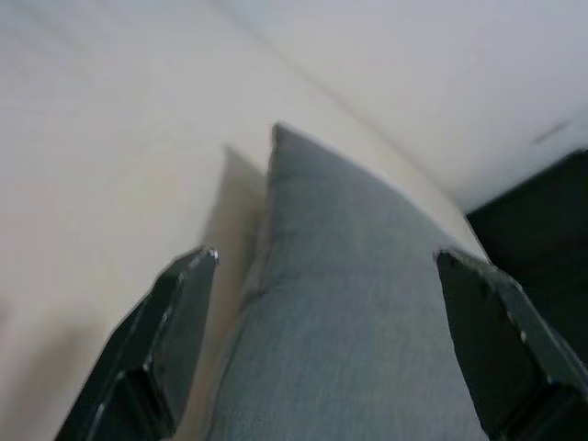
<question>Q: distance between the point at 449,314 and the point at 431,96 in m? Format: JSON</question>
<answer>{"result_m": 0.898}</answer>
<question>Tell me the distance from the viewpoint to the point at 431,96. Report lengths in m. Format: JSON</question>
<answer>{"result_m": 0.892}</answer>
<question>Taking depth into account, what's the distance between the point at 409,356 and the point at 481,271 in m? Format: JSON</question>
<answer>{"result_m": 0.129}</answer>
<question>Distance from camera to the point at 409,356: does it exceed 0.32 metres? Format: JSON</question>
<answer>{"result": false}</answer>
<question>What is the direct line distance between the point at 328,209 and the point at 161,329 in m? Format: JSON</question>
<answer>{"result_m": 0.190}</answer>
<question>Give me the range from the camera to the point at 449,314. Report lengths in m. Format: JSON</question>
<answer>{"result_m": 0.101}</answer>
<question>Can you tell how far the point at 84,52 is from the camera in m? Format: JSON</question>
<answer>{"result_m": 0.324}</answer>
